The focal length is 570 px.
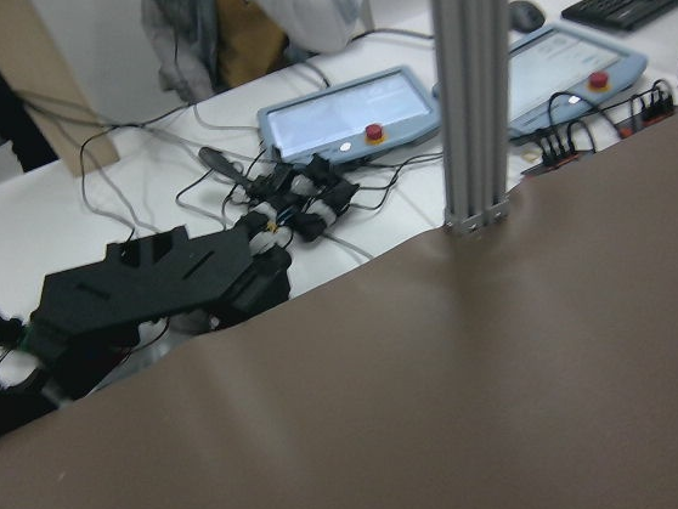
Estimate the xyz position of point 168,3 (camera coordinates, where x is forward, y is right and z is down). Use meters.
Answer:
(1.360, -0.410, -0.604)

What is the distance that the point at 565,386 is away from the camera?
1.617 feet

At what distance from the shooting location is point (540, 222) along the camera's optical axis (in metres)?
0.63

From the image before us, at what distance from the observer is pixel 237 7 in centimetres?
131.6

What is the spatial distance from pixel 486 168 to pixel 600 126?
15.71 inches

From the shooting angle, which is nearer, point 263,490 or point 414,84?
point 263,490

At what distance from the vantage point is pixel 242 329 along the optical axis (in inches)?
23.42

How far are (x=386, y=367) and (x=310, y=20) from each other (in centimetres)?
86.6

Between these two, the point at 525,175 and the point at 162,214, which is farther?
the point at 162,214

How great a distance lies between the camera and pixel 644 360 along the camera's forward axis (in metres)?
0.50

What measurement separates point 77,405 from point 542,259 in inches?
19.66

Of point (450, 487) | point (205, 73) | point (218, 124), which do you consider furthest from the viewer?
point (205, 73)

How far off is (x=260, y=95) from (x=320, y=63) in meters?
0.15

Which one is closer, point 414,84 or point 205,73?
point 414,84

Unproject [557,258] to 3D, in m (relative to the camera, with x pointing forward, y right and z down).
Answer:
(0.591, 0.226, 0.004)

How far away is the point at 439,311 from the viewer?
0.57 m

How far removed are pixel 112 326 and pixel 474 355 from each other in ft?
1.21

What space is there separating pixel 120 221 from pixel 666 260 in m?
0.78

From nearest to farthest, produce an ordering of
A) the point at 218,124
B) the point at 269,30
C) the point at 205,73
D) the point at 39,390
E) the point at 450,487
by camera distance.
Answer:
the point at 450,487 → the point at 39,390 → the point at 218,124 → the point at 269,30 → the point at 205,73

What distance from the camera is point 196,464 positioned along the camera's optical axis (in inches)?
19.61

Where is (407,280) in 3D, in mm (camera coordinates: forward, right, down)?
(604, 73, 27)

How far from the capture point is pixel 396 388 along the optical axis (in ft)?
1.70

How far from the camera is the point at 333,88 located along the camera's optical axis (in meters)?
1.05
